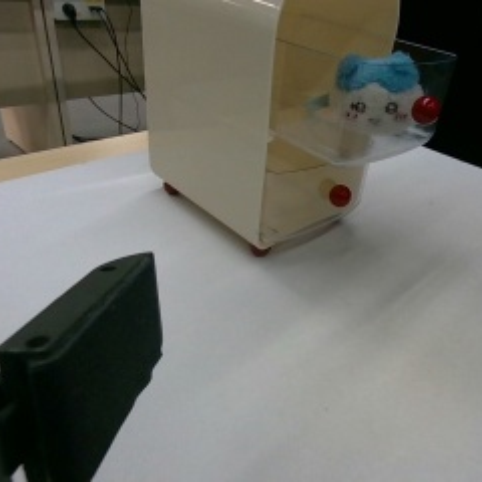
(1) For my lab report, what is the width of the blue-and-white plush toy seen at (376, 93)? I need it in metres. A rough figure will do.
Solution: 0.04 m.
